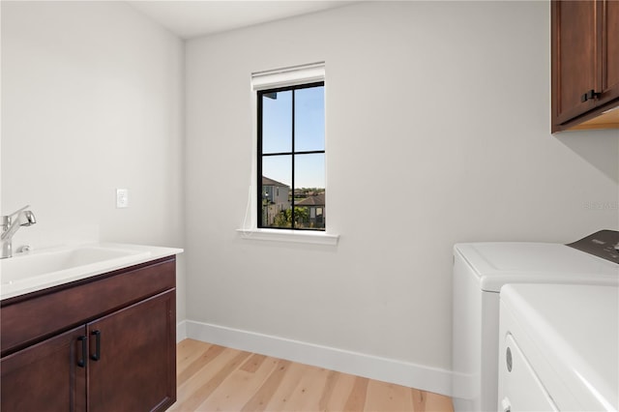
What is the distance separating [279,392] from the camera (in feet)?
6.03

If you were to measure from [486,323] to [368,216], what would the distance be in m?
1.05

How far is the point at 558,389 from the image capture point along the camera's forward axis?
0.54 m

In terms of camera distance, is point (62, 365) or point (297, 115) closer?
point (62, 365)

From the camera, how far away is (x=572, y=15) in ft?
4.69

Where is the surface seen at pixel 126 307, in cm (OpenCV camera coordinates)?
(-80, 44, 137)

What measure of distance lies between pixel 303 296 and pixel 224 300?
65cm

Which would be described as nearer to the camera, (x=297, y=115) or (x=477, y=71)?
(x=477, y=71)

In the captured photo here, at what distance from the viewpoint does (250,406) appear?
1712 millimetres

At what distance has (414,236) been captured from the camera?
1.91 m

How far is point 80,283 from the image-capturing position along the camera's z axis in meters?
1.17

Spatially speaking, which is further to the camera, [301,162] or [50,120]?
[301,162]

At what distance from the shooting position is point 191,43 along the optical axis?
2475 mm

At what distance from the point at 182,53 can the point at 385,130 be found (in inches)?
68.4

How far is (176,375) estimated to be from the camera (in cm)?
183

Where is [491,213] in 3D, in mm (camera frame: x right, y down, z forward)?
(1027, 41, 1764)

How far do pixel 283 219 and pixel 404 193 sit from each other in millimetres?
931

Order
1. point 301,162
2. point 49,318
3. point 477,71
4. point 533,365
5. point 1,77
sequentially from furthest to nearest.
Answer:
point 301,162
point 477,71
point 1,77
point 49,318
point 533,365

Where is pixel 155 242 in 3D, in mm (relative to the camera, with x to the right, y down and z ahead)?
(-1112, 262, 2258)

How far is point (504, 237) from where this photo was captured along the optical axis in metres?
1.75

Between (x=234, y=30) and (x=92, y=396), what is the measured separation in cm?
235

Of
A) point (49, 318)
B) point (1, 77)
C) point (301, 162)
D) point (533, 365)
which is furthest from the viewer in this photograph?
point (301, 162)

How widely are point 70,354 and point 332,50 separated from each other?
208 centimetres
